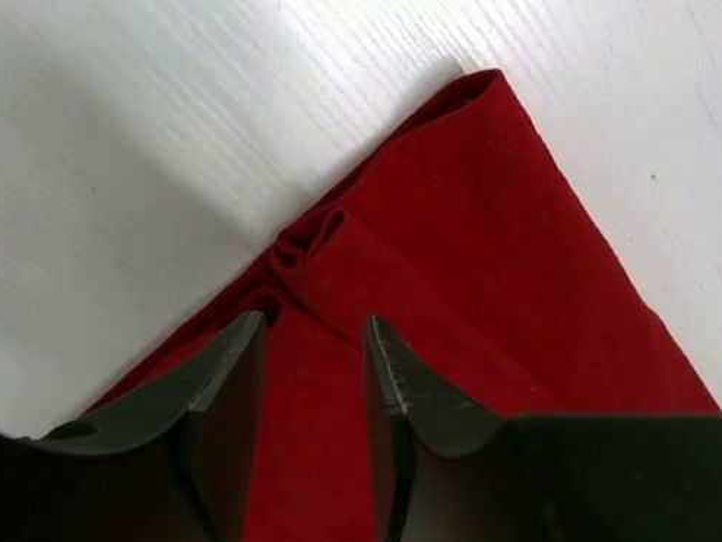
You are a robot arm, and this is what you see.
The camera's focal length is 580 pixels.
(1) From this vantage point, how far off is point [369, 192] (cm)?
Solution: 19.2 centimeters
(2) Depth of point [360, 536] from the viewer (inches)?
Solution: 10.6 inches
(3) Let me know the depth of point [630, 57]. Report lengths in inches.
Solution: 7.9 inches
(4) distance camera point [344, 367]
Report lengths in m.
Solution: 0.222 meters
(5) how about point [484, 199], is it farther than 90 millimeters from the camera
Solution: Yes
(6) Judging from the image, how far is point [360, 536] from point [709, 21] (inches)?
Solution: 9.9 inches
